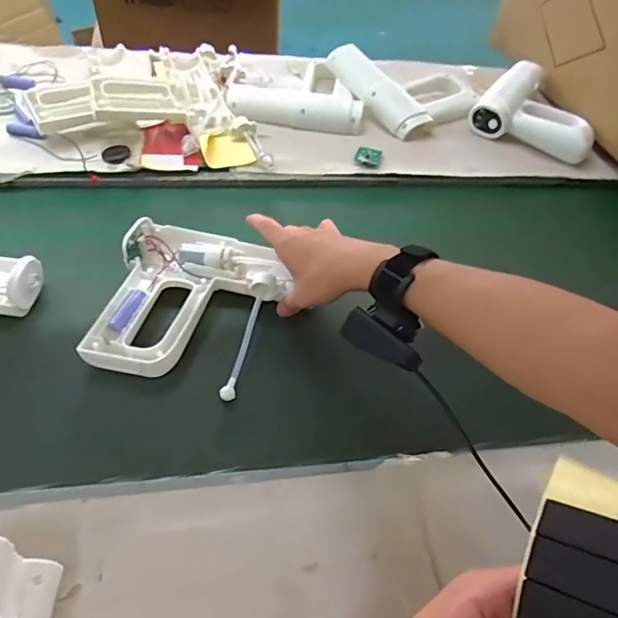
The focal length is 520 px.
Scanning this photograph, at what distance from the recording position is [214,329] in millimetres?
526

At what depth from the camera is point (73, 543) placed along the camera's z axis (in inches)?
14.97

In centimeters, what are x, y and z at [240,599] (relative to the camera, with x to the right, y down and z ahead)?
(-5.0, 21.4, 37.8)

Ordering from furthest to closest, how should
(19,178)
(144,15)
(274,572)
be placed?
1. (144,15)
2. (19,178)
3. (274,572)

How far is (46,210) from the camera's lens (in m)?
0.64

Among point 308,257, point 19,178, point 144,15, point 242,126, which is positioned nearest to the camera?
point 308,257

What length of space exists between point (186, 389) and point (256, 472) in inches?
4.21

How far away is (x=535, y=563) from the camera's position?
0.26m

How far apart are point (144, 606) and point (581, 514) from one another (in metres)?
0.30

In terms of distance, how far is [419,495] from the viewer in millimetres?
433

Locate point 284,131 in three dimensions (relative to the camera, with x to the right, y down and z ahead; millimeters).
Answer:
(-36, -260, 756)

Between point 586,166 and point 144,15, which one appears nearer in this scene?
point 586,166

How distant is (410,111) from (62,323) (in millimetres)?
565

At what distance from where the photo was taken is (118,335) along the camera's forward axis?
1.658ft

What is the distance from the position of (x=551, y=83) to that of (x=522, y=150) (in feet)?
0.68

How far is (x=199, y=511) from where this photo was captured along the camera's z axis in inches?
16.03

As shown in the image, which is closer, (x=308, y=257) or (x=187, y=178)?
(x=308, y=257)

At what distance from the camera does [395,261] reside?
42.4cm

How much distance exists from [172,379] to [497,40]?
0.97 metres

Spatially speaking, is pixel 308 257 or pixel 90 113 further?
pixel 90 113

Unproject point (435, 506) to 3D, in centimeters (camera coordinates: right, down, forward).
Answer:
(10.5, 16.4, 42.8)

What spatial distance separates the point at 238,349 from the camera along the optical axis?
51.0cm

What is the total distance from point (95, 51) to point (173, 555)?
77.1 centimetres
